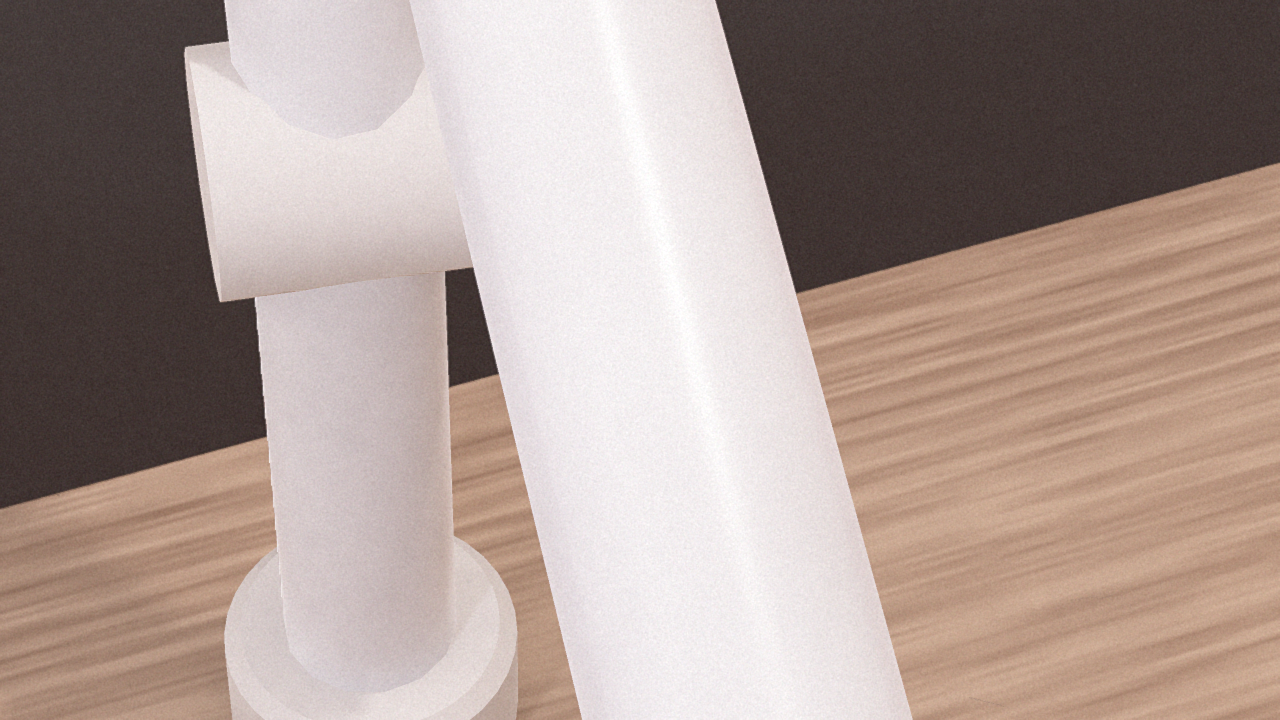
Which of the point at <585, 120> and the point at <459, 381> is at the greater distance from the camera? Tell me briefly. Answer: Looks like the point at <459, 381>.
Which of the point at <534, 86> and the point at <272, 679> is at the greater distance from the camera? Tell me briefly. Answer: Looks like the point at <272, 679>.
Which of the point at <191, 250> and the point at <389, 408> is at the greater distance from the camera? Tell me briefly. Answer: Looks like the point at <191, 250>.
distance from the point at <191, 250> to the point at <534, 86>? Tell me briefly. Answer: Just about 97.1 cm.
